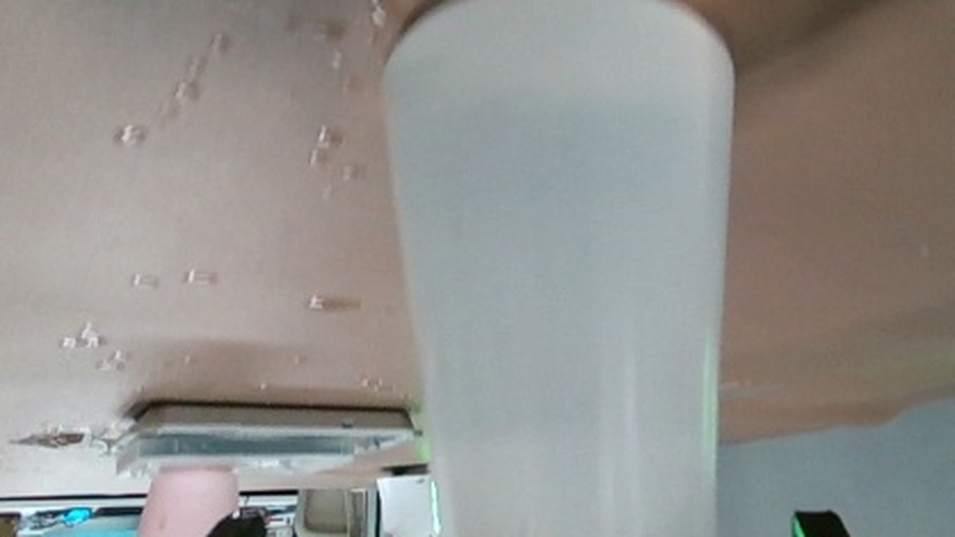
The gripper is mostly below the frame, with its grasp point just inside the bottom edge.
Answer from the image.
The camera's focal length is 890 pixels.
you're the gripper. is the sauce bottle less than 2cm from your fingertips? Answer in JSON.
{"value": false}
